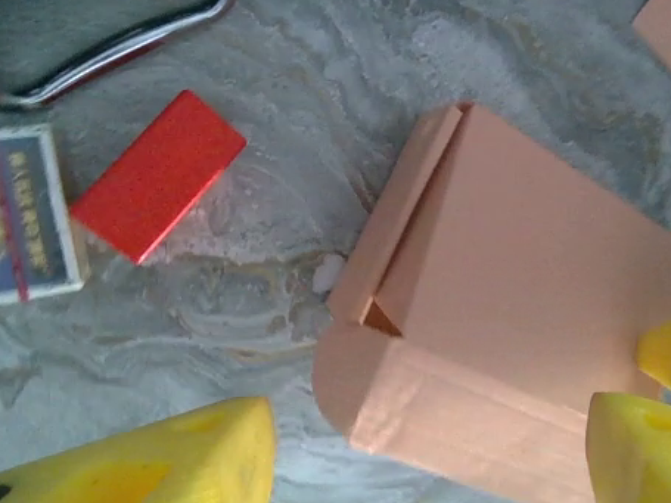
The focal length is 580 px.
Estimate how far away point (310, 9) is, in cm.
25.2
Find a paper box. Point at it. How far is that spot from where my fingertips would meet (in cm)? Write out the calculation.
Where the fingertips would meet: pixel (428, 426), depth ≈ 9.3 cm
Paper box: pixel (531, 283), depth ≈ 23.6 cm
Forward = object depth − fingertip depth = 23.6 − 9.3 = 14.3 cm
Right of the fingertips ≈ 4.4 cm
Down from the fingertips ≈ -0.5 cm
Straight-line distance = √(forward² + right² + down²) = √(14.3² + 4.4² + (-0.5)²) = 15.0 cm
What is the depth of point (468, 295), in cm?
21.9
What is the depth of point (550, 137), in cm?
30.8
